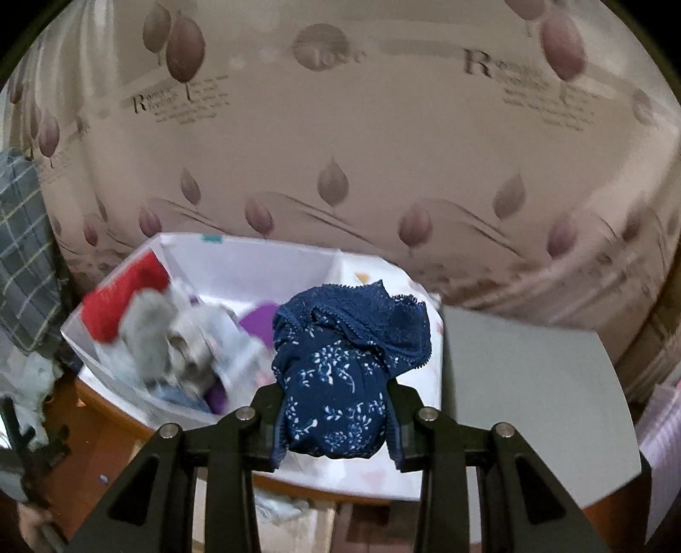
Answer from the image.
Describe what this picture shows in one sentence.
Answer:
Your gripper holds a bunched-up navy cloth with a white floral pattern above a table, where an open white box of assorted fabric items sits in front of a curtain printed with leaves and lettering.
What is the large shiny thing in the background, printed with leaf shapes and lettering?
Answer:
A patterned curtain
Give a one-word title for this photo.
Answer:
Laundry
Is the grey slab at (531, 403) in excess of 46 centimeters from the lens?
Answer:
no
